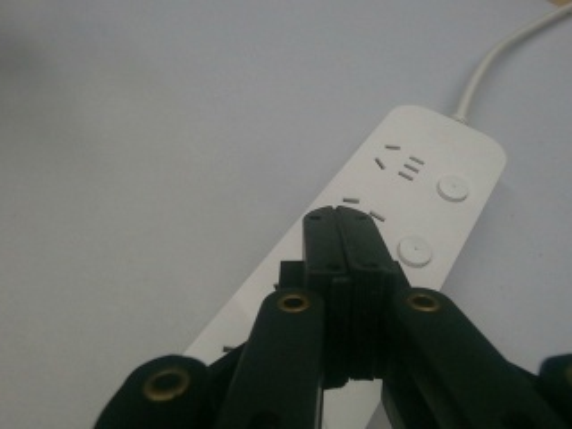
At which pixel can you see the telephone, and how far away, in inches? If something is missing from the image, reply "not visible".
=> not visible
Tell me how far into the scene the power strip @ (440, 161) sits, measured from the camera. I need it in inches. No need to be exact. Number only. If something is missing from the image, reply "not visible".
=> 8
